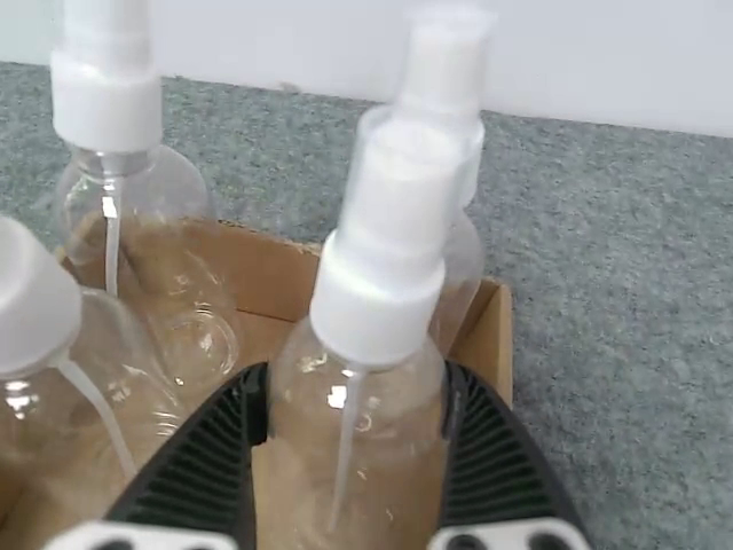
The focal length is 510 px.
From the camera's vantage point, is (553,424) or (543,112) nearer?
(553,424)

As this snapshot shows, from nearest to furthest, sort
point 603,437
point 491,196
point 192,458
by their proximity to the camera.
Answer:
1. point 192,458
2. point 603,437
3. point 491,196

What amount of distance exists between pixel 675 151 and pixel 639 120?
4.1 cm

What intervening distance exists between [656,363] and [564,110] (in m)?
0.232

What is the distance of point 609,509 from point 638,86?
1.063 ft

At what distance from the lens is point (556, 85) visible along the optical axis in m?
0.412

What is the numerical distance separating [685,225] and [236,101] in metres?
0.348

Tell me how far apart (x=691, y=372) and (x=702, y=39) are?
0.842 feet

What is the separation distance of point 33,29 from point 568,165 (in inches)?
16.13

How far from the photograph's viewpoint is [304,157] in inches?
15.25

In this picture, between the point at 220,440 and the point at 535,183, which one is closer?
the point at 220,440

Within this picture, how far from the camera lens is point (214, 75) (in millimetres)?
416

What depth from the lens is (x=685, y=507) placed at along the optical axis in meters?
0.247

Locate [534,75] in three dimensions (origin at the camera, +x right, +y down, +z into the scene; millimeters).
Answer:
(124, -157, 406)

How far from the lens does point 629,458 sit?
26.0 centimetres

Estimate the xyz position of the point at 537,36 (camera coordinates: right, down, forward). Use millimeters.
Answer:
(119, -177, 383)

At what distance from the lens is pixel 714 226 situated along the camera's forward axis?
364mm

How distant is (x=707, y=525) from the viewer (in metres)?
0.243

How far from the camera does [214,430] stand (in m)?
0.098

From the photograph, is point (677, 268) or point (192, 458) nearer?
point (192, 458)

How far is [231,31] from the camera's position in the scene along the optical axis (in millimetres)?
384

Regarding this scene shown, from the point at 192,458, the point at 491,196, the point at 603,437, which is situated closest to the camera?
the point at 192,458

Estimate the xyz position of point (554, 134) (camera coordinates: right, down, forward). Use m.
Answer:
(0.144, -0.114, 0.417)
